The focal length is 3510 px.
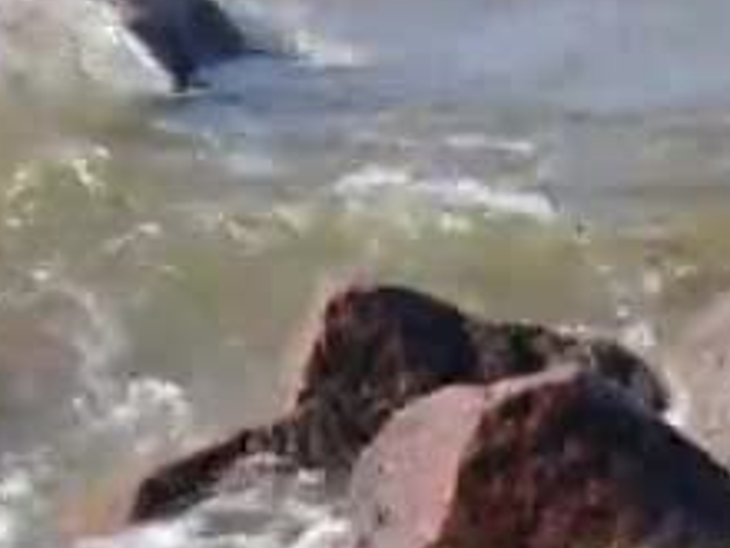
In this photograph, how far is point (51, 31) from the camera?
38.2 feet

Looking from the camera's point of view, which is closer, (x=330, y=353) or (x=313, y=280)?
(x=330, y=353)

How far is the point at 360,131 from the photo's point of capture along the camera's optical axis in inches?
463

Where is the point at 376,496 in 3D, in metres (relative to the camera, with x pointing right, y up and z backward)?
(0.03, -0.52, -8.27)

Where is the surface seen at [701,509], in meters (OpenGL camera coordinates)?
(0.79, -0.55, -8.27)

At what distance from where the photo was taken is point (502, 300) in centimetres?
1048

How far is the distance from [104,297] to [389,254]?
96cm

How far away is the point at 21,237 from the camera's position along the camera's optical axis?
10739mm

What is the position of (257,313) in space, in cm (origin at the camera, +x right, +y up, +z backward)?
(-32, -12, -1033)

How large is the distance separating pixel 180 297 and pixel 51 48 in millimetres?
1598

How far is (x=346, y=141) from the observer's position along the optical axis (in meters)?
11.6

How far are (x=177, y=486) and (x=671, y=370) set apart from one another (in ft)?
5.24

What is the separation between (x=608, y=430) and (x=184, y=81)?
409 centimetres

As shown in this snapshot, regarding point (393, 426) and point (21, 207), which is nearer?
point (393, 426)

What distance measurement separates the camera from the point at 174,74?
11.9 m

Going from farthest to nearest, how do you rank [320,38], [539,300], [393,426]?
[320,38]
[539,300]
[393,426]

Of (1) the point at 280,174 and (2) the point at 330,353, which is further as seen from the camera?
(1) the point at 280,174

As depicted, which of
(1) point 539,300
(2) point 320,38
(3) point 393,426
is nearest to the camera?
(3) point 393,426

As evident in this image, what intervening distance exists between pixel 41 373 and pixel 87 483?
2.46ft

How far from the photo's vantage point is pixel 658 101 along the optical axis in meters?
12.4

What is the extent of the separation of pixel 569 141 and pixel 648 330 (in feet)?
5.45

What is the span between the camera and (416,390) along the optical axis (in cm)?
876

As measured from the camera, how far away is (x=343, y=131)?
38.5 ft
